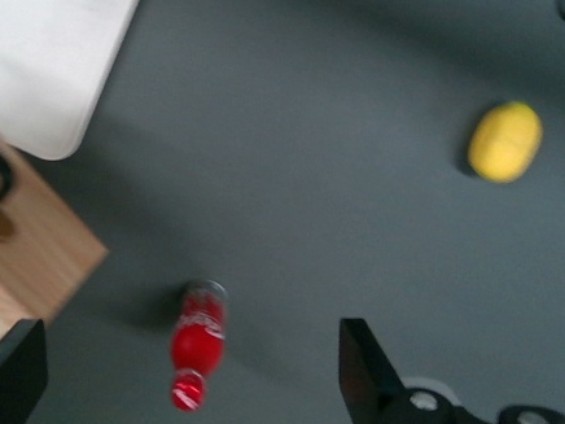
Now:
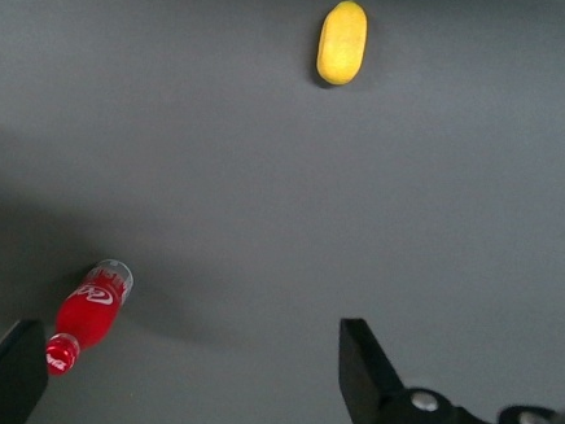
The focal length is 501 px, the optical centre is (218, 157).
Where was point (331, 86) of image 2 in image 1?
[475, 175]
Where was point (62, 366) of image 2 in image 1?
[191, 403]
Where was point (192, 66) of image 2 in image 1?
[346, 120]
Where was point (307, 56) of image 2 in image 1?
[460, 140]
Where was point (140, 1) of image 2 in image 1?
[315, 43]
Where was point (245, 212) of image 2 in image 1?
[353, 269]
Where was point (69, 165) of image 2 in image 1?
[197, 181]
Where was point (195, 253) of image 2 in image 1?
[293, 295]
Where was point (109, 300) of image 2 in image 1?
[222, 333]
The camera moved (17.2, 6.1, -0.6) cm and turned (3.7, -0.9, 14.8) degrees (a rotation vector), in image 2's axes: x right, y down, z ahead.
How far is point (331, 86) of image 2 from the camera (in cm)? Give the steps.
In image 1: (475, 175)
Lens distortion: small
Corrected for the turn = (475, 175) rotated by (-3.7, 0.9, -14.8) degrees = (485, 139)
Shift in x = 485 - 331 = 154 px
Pixels from centre = 485 - 218 = 267 px
Depth = (focal length * move right - pixels from centre * move ahead) / shift = (501 * 17.2 - 267 * (-0.6)) / 154 = (8617.2 - (-160.2)) / 154 = 8777.4 / 154 = 57.0 cm
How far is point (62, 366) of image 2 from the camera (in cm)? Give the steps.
In image 1: (191, 403)
Lens distortion: small
Corrected for the turn = (191, 403) rotated by (-3.7, 0.9, -14.8) degrees = (268, 442)
Shift in x = 268 - 62 = 206 px
Pixels from centre = 268 - 218 = 50 px
Depth = (focal length * move right - pixels from centre * move ahead) / shift = (501 * 17.2 - 50 * (-0.6)) / 206 = (8617.2 - (-30)) / 206 = 8647.2 / 206 = 42.0 cm
